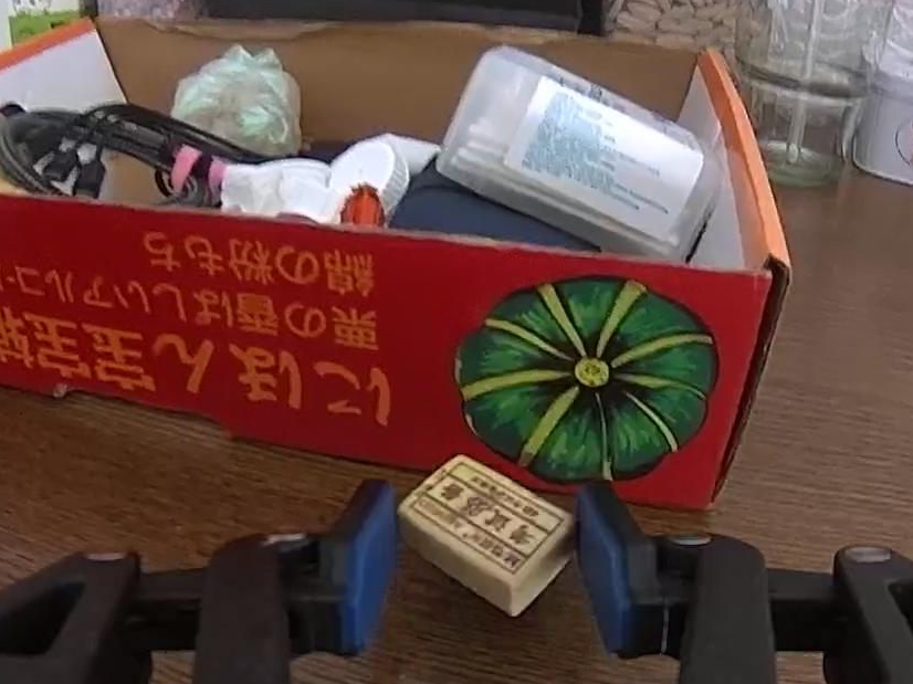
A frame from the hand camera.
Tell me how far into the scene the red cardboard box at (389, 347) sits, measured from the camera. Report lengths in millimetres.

192 millimetres.

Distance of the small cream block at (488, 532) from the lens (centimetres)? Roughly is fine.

14 centimetres.

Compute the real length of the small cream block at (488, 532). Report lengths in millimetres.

31 millimetres.

